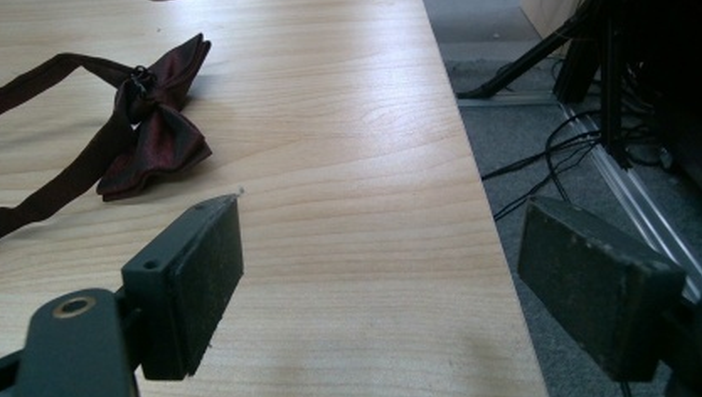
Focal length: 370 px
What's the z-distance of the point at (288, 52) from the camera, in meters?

0.262 meters

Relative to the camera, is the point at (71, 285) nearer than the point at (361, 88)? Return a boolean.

True

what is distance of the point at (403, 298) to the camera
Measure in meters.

0.130 meters

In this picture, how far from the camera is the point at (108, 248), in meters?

0.154 meters

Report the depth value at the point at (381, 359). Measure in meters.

0.117 meters

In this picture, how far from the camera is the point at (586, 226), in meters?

0.077 meters

